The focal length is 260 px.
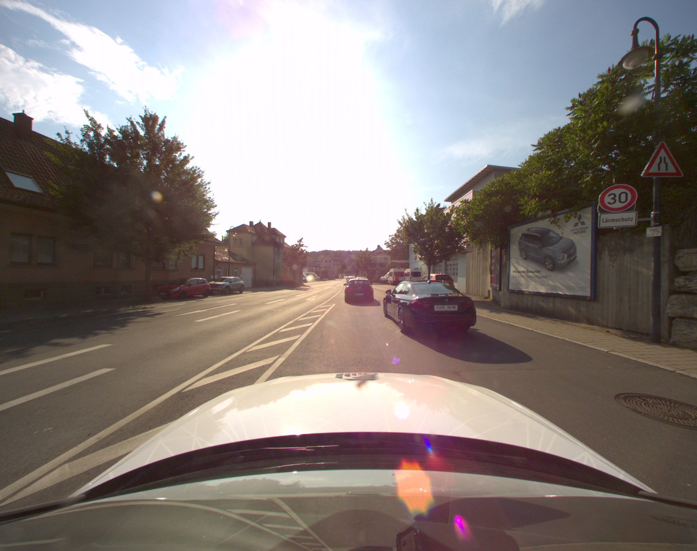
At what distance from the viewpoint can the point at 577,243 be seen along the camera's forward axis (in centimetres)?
784

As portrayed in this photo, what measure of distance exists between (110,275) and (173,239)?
4400mm

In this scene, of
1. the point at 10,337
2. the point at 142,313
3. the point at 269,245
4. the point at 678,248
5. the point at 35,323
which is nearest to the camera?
the point at 678,248

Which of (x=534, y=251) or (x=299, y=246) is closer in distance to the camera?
(x=534, y=251)

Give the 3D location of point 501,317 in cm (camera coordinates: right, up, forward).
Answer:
(515, -148, 908)

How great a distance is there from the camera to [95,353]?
5.37 m

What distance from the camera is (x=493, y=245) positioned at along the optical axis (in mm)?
11792

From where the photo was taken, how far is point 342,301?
16537mm

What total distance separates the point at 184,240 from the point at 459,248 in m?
19.6

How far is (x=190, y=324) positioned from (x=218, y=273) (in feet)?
69.3

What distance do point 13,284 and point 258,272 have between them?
28637 millimetres

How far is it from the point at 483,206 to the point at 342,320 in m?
7.38

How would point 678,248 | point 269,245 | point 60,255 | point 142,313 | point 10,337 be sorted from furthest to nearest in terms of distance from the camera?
point 269,245, point 60,255, point 142,313, point 10,337, point 678,248

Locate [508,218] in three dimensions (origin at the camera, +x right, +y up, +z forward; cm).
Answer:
(762, 270, 1283)

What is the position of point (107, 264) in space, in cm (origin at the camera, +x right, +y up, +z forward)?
(-1576, 61, 1670)

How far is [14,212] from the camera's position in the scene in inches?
486

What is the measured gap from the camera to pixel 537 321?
8.06 m

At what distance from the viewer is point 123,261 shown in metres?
17.9

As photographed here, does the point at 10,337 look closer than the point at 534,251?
Yes

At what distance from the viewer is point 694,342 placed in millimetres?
5050

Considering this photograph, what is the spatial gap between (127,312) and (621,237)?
1829 cm

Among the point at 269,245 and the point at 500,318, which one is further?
the point at 269,245

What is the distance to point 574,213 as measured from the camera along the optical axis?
7.80 metres
